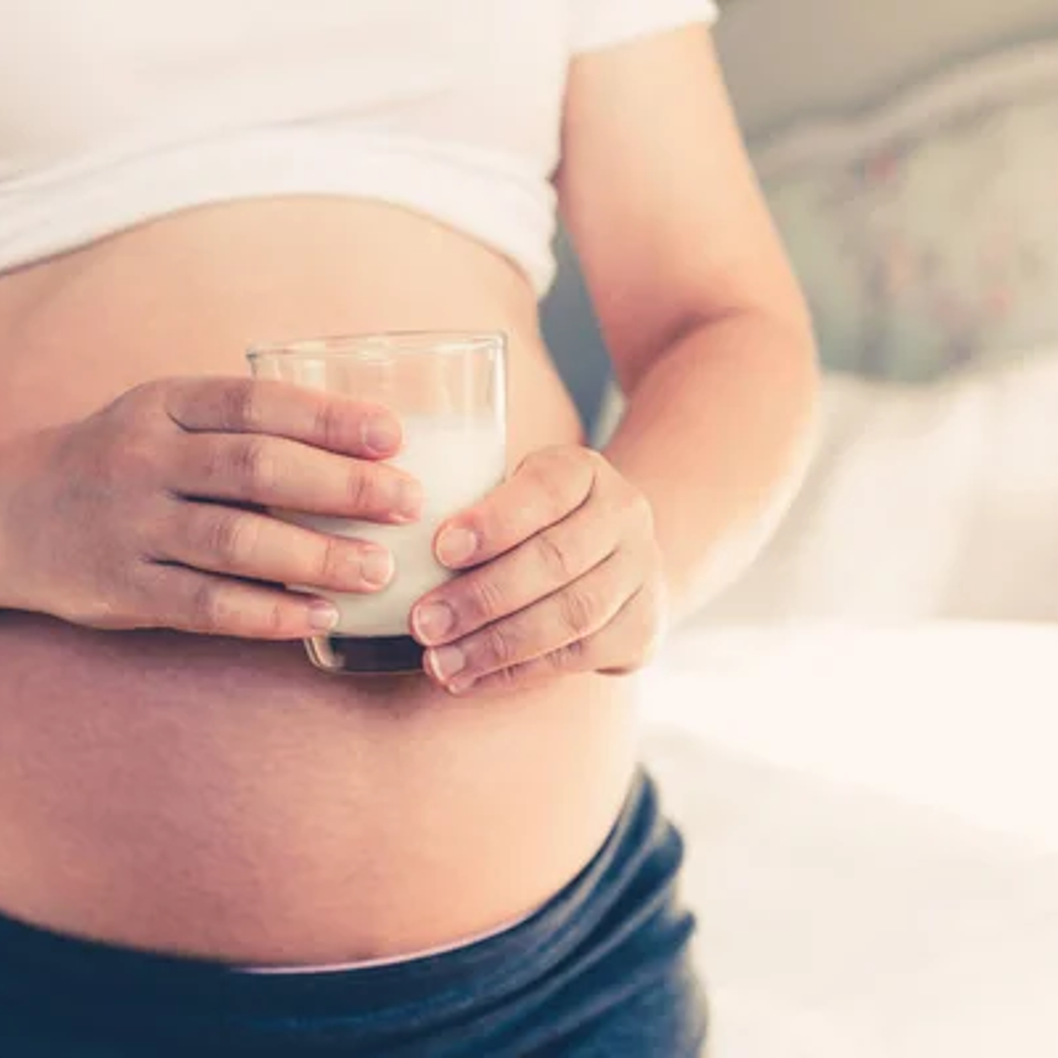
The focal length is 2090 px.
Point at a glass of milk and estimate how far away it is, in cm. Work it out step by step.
Pixel: (429, 453)
Endpoints: (379, 673), (419, 331)
Span in the image = sqrt((419 - 379)^2 + (673 - 331)^2) = 344 px
Real span: about 10.5 cm
Distance from the camera = focal length * real span / span in the image = 2090 * 10.5 / 344 = 63.8 cm
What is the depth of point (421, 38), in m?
0.808
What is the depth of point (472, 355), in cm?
64.3
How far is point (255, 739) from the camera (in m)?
0.708
